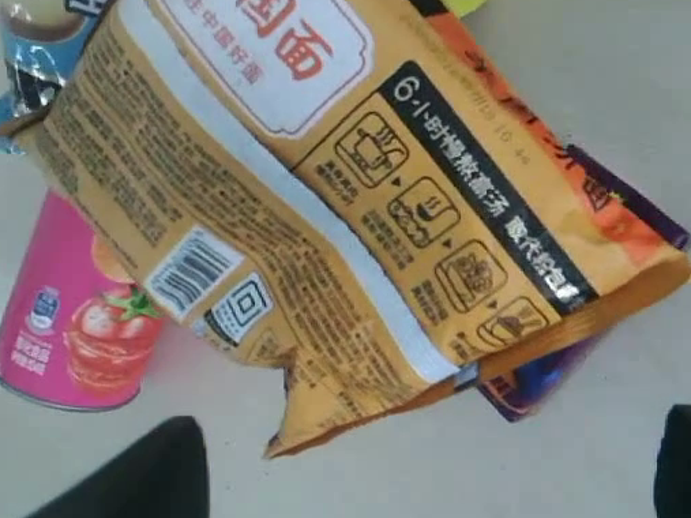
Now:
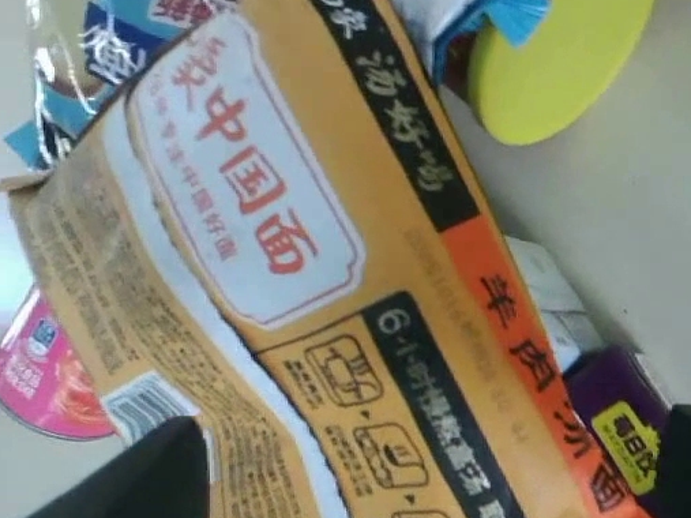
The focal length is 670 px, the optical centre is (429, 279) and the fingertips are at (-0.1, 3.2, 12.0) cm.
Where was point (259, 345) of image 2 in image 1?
[292, 158]
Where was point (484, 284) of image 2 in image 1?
[468, 56]
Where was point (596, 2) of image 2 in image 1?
out of view
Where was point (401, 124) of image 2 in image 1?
out of view
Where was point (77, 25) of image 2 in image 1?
out of view
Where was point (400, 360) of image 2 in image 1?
[417, 119]
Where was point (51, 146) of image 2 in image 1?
[30, 103]
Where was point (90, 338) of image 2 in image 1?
[128, 220]
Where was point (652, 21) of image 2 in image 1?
out of view
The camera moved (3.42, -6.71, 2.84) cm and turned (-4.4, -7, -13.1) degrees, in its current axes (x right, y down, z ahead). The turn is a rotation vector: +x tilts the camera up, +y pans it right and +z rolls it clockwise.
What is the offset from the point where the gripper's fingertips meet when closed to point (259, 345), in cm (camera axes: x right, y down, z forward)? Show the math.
Same point in image 1: (292, 158)
Lens distortion: small
Without the rotation = (292, 158) rotated by (4.4, 7, 13.1) degrees = (410, 88)
Disparity in y = 88 − 345 = -257 px
Pixels from centre = 88 − 279 = -191 px
Depth = (focal length × move down − pixels from centre × move ahead) ÷ disparity = (670 × (-6.71) − (-191) × 2.84) ÷ (-257) = (-4495.7 − (-542.44)) ÷ (-257) = -3953.26 ÷ (-257) = 15.4 cm
Right of the camera = (x − centre x) × depth ÷ focal length = (259 − 429) × 15.4 ÷ 670 = -3.9 cm
Down from the camera = (y − centre y) × depth ÷ focal length = (345 − 279) × 15.4 ÷ 670 = 1.5 cm
Offset = (right, down, depth) − fingertips = (-3.9, 1.5, 15.4) − (-0.1, 3.2, 12.0) = (-3.8, -1.7, 3.4) cm
If I closed now, would that point be between the fingertips? no
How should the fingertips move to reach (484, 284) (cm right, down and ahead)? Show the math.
Same point in image 1: (468, 56)
Lens distortion: small
Without the rotation = (468, 56) rotated by (4.4, 7, 13.1) degrees = (611, 18)
Disparity in y = 18 − 284 = -266 px
Pixels from centre = 18 − 279 = -261 px
Depth = (focal length × move down − pixels from centre × move ahead) ÷ disparity = (670 × (-6.71) − (-261) × 2.84) ÷ (-266) = (-4495.7 − (-741.24)) ÷ (-266) = -3754.46 ÷ (-266) = 14.1 cm
Right of the camera = (x − centre x) × depth ÷ focal length = (484 − 429) × 14.1 ÷ 670 = 1.2 cm
Down from the camera = (y − centre y) × depth ÷ focal length = (284 − 279) × 14.1 ÷ 670 = 0.1 cm
Offset = (right, down, depth) − fingertips = (1.2, 0.1, 14.1) − (-0.1, 3.2, 12.0) = (1.3, -3.1, 2.1) cm
If I closed now, would that point be between the fingertips? no
